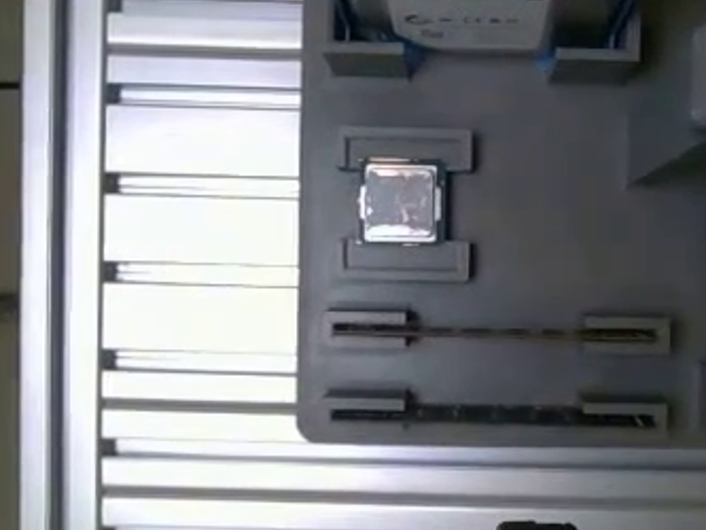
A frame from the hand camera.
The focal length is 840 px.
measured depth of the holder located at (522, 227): 14.2 in
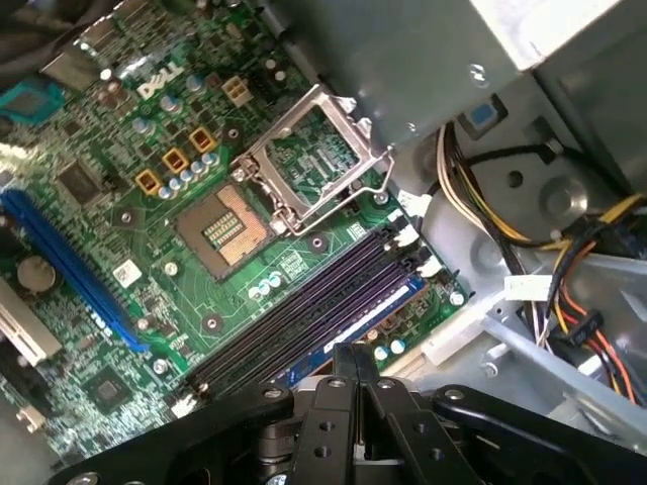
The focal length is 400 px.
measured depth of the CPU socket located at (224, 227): 8.6 in
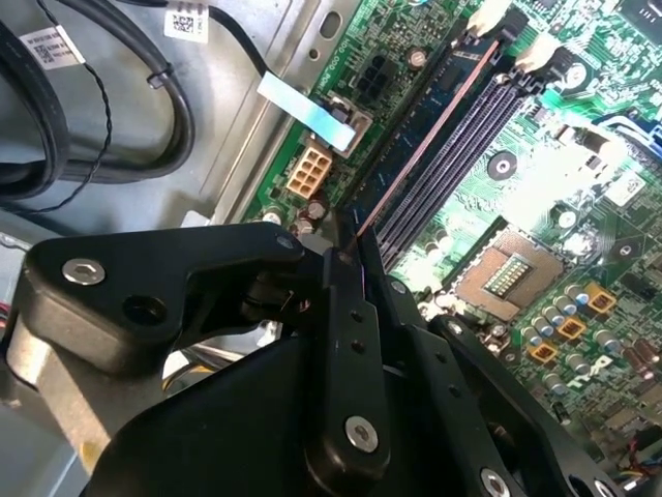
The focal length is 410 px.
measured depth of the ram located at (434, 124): 5.1 in
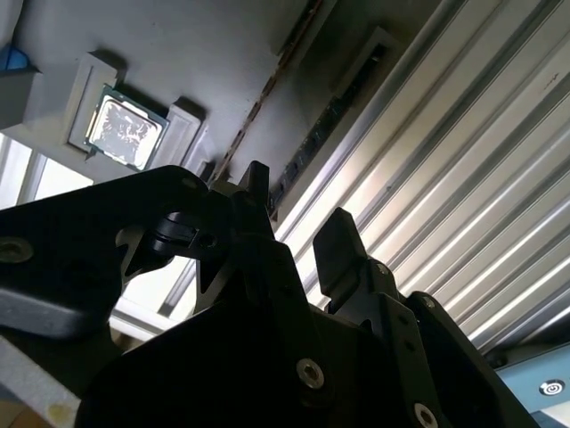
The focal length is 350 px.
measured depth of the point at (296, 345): 2.6 in
